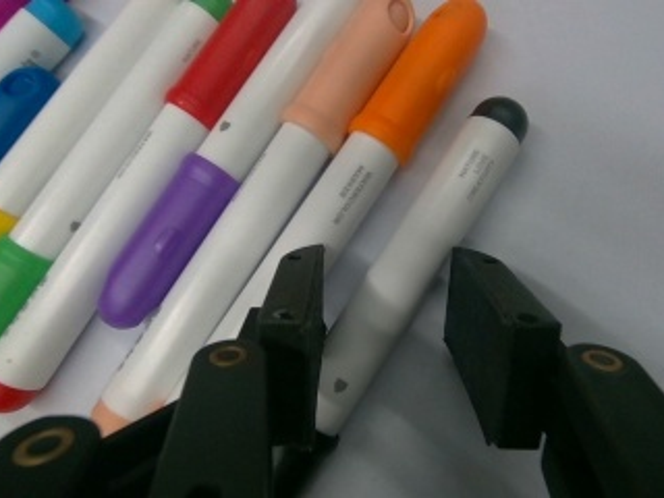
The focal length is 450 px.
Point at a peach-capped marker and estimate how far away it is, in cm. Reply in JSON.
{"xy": [360, 57], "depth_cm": 11.6}
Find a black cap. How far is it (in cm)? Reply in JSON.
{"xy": [503, 108], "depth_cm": 11.1}
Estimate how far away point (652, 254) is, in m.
0.110
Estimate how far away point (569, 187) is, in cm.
11.5
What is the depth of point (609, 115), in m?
0.118
